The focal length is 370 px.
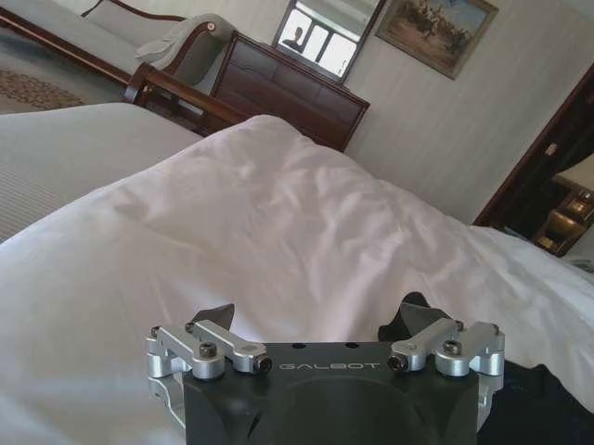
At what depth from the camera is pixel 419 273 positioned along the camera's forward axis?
648mm

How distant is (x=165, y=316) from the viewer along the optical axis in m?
0.264

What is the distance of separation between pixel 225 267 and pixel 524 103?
3.675 m

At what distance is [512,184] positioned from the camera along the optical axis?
10.818ft

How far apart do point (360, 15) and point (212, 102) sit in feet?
7.071

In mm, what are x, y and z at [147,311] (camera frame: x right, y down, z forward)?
(-105, 59, 254)

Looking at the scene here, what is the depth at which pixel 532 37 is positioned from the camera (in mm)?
3007

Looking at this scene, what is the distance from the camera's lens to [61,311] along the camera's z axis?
0.683ft

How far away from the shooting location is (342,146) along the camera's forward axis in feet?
9.642

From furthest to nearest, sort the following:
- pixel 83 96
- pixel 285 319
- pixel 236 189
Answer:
pixel 83 96, pixel 236 189, pixel 285 319

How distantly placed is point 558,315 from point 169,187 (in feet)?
2.998

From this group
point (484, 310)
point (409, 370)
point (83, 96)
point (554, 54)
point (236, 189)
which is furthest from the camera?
point (554, 54)

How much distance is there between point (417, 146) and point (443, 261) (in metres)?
2.787

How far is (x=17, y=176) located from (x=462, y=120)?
11.124 ft

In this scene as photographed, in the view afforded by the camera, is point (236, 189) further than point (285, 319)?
Yes

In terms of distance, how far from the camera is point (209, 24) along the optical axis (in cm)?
242.4

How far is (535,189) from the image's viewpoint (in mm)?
3203

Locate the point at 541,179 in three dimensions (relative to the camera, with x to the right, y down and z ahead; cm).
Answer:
(211.9, -42.1, 317.2)

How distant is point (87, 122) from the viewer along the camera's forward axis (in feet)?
3.358

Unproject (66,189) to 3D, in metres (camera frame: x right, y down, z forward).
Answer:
(-0.449, -0.073, 0.703)

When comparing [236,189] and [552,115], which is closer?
[236,189]

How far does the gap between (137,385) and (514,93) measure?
3773 millimetres
